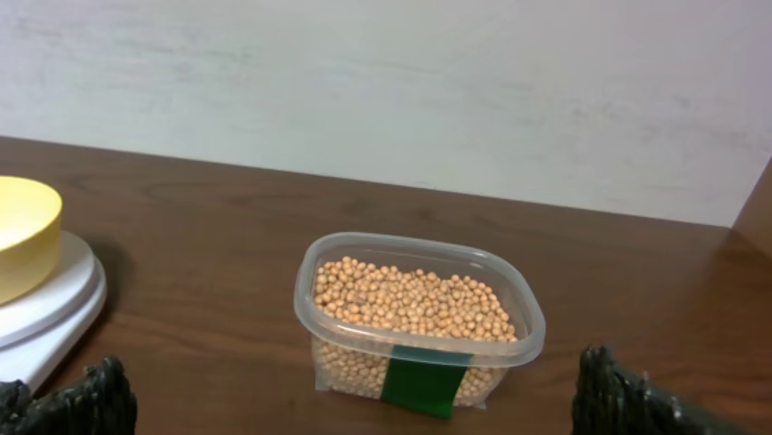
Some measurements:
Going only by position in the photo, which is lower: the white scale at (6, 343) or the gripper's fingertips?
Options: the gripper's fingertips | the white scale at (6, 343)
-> the gripper's fingertips
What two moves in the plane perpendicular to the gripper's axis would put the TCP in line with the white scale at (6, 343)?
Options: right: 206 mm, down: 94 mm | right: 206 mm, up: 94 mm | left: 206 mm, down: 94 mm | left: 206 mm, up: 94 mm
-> left: 206 mm, down: 94 mm
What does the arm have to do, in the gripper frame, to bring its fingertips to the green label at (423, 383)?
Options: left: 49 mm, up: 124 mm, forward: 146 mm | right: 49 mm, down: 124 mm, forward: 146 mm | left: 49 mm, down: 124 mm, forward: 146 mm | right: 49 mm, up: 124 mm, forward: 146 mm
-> right: 49 mm, down: 124 mm, forward: 146 mm
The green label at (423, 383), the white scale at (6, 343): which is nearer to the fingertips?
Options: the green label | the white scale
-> the green label
